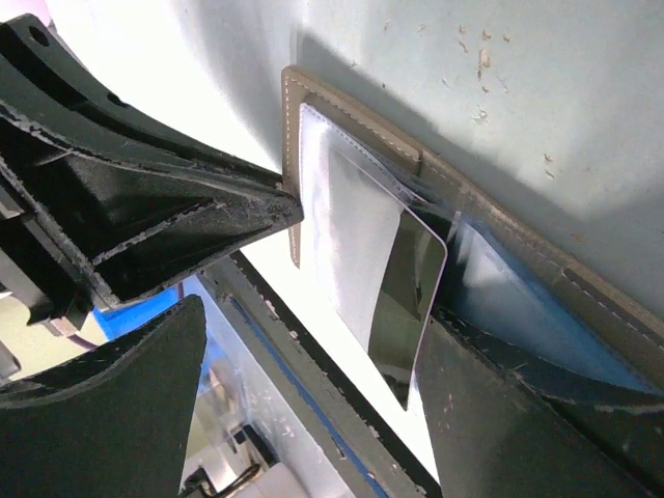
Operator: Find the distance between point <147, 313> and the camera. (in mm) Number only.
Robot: 627
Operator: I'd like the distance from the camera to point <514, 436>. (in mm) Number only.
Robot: 75
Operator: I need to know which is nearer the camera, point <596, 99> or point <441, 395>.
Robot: point <596, 99>
